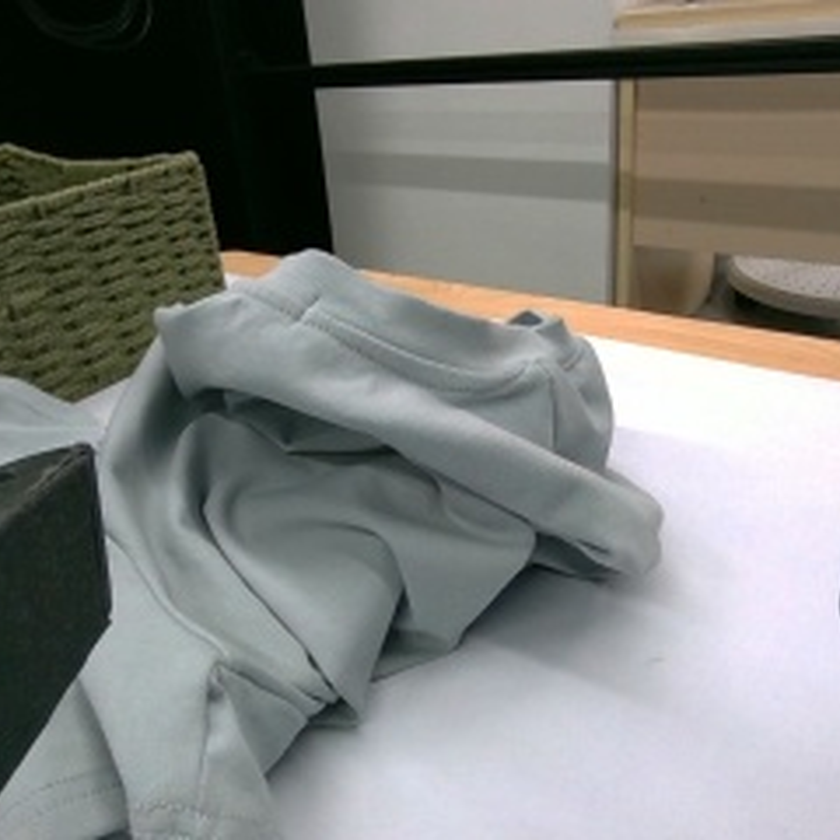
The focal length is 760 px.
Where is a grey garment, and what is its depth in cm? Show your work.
Location: (348, 474)
Edges: (173, 306), (339, 726)
Size in the image = √((339 - 173)² + (726 - 306)²) = 452 px
True size ≈ 14.4 cm
Distance from the camera = focal length · true size / size in the image = 760 · 14.4 / 452 = 24.2 cm
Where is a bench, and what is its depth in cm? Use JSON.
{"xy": [747, 593], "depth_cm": 26.2}
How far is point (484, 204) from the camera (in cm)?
160.8
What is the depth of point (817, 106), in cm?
123.8
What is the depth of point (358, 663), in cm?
22.8
